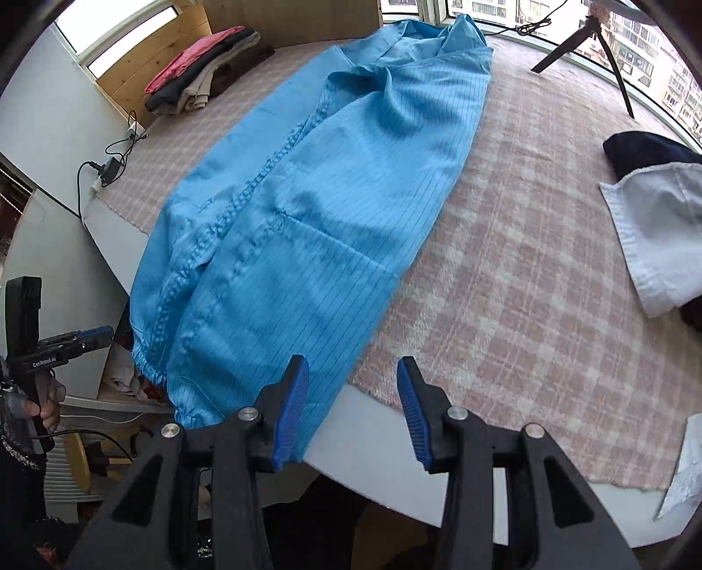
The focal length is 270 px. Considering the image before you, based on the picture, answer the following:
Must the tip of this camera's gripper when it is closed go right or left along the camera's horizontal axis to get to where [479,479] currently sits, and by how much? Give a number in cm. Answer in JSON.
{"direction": "right", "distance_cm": 3.2}

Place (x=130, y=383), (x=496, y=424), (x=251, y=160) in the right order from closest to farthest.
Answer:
(x=496, y=424), (x=251, y=160), (x=130, y=383)

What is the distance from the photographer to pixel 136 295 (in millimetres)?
232

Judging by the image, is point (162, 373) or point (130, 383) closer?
point (162, 373)

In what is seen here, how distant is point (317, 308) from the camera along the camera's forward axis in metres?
0.18

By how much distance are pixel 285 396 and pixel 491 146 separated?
29.4cm

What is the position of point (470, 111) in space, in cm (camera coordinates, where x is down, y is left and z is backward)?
(-19.9, -13.3, -23.0)

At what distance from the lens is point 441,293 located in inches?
7.56

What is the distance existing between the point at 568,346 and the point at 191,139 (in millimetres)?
619

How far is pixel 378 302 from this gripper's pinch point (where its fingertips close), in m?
0.06

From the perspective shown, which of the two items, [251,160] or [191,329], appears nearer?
[191,329]

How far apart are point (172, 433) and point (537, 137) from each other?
0.39 metres

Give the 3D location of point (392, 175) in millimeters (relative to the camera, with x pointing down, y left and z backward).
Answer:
(-98, -35, -214)

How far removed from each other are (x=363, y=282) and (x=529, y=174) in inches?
8.13

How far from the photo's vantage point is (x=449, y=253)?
0.659 feet

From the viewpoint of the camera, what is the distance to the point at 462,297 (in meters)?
0.19

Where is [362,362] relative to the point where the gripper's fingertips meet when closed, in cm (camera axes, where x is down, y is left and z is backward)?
(1.5, -0.7, -5.9)

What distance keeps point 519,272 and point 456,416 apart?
6.05 inches

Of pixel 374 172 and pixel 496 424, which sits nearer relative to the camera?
pixel 496 424

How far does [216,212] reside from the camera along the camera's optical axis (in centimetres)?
22.9

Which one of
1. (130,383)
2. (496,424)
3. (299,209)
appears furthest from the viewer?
(130,383)

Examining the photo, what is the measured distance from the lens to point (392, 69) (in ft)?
0.85

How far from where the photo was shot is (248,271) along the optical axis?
190 millimetres

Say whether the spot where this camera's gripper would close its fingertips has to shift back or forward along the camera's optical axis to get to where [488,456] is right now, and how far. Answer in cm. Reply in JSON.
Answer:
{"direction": "back", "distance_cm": 7.1}

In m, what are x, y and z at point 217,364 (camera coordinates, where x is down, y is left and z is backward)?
(0.056, 0.099, -0.178)

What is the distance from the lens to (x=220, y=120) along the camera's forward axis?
38.0 cm

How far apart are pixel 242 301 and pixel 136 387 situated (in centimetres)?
122.5
